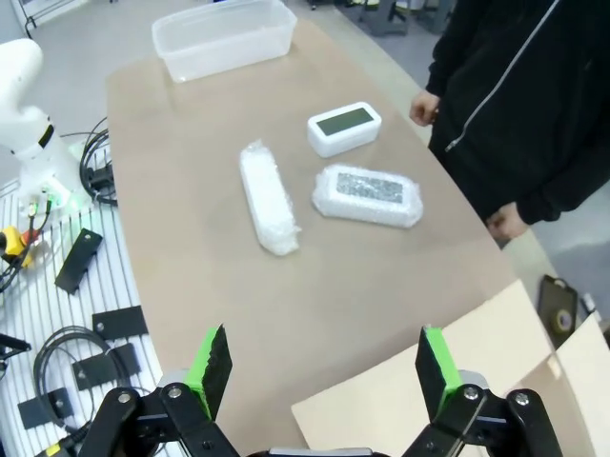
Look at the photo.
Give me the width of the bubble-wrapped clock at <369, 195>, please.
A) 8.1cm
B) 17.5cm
A
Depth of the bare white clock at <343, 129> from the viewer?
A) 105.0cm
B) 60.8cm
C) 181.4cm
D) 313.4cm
B
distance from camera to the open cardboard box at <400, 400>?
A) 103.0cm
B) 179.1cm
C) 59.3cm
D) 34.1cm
D
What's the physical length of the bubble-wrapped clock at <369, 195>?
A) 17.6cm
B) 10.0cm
A
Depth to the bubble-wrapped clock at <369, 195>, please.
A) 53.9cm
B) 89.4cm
A
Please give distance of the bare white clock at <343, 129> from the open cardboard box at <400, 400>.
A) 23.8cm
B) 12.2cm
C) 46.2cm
C
